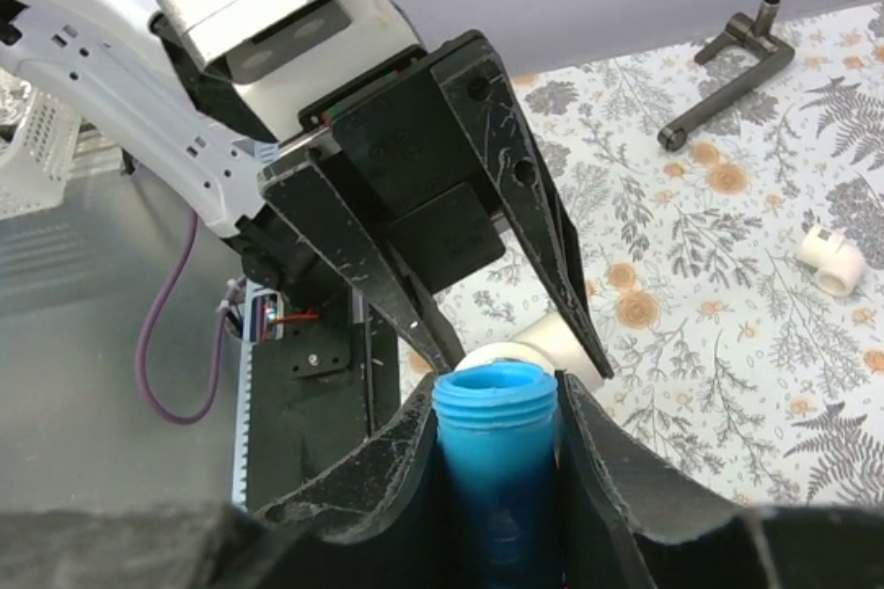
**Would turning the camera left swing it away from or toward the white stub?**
away from

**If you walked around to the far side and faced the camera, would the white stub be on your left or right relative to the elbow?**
left

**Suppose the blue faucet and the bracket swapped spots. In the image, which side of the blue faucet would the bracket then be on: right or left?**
left

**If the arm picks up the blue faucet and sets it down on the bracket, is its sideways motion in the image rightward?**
yes

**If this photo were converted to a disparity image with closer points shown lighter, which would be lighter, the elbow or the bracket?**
the elbow

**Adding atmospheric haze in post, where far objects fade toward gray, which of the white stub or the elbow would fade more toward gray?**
the white stub

